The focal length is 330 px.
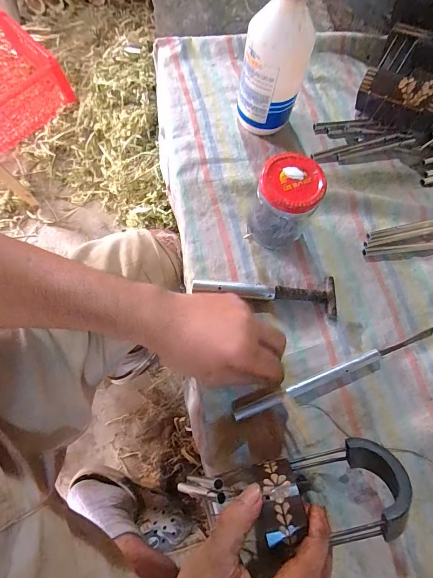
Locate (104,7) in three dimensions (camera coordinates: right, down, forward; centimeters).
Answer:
(-42.4, -106.1, 124.4)

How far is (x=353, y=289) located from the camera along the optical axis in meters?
0.381

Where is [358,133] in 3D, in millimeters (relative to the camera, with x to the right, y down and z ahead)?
(195, -214, 452)

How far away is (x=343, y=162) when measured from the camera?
0.443 meters

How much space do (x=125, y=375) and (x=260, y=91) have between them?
673 millimetres

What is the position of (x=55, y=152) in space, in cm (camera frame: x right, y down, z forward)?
(-50.7, -43.1, 104.0)

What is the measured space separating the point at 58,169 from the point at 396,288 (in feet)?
3.375

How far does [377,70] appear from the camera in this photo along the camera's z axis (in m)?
0.418

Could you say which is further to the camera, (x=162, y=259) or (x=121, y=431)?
(x=121, y=431)

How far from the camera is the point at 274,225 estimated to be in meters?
0.375

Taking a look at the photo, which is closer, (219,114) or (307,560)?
(307,560)

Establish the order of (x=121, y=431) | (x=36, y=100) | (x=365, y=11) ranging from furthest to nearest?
(x=36, y=100) → (x=121, y=431) → (x=365, y=11)

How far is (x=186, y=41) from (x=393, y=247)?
1.381 feet

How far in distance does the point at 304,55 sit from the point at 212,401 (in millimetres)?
377

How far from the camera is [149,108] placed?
90.7cm

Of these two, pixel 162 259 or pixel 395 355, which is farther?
pixel 162 259

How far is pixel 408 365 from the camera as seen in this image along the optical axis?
13.92 inches

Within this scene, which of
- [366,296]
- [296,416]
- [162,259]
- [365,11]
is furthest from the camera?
[365,11]

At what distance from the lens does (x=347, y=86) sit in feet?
1.614

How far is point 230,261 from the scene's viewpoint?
0.385m

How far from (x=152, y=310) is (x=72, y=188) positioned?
0.897 metres

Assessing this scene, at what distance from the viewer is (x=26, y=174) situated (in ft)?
3.377

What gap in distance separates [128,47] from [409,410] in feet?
3.727
